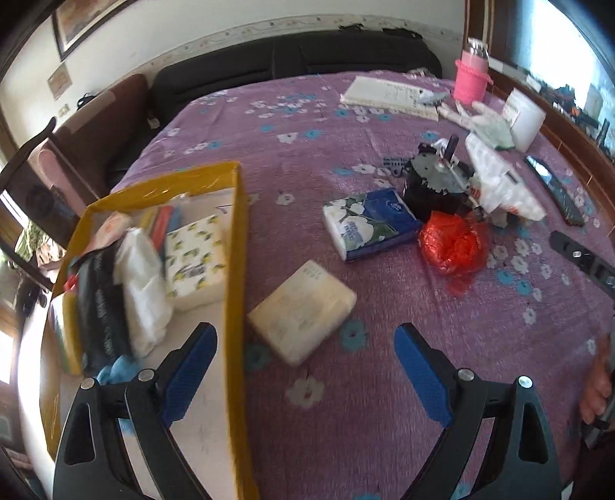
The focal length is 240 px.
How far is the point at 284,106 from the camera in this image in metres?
0.383

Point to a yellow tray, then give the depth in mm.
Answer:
(239,246), 178 mm

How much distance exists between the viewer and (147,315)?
0.479ft

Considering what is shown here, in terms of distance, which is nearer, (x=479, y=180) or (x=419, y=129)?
(x=479, y=180)

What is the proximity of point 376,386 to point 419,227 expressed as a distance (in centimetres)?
12.7

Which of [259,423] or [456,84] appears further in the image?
[456,84]

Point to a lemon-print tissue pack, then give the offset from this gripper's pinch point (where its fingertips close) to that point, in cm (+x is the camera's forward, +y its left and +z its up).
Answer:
(196, 262), offset (3.9, 8.5, 3.2)

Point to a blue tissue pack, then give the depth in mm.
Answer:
(369, 223), 179 mm

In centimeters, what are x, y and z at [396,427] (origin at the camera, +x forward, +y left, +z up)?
(11.9, -6.0, -11.2)

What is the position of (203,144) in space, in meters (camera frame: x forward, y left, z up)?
(0.332, 0.169, 0.188)

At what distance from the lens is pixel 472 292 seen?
0.536 feet

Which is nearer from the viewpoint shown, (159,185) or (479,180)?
(479,180)

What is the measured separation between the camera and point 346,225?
0.179 meters

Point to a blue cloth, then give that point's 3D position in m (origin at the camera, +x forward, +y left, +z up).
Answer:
[119,369], at (0.112, 0.129, -0.077)

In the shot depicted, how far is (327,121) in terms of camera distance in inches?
12.82

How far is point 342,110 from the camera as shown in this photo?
1.143 ft

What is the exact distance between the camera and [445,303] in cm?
16.2

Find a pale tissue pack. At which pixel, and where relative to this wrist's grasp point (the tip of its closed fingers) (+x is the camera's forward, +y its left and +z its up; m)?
(302,317), offset (0.020, 0.002, -0.004)

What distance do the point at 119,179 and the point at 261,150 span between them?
1.162 meters

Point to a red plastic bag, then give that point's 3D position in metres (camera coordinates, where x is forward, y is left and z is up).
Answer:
(452, 246), at (0.159, -0.113, 0.009)

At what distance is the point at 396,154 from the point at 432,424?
0.290 m

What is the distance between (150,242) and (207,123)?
33.6 centimetres

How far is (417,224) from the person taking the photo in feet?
0.587
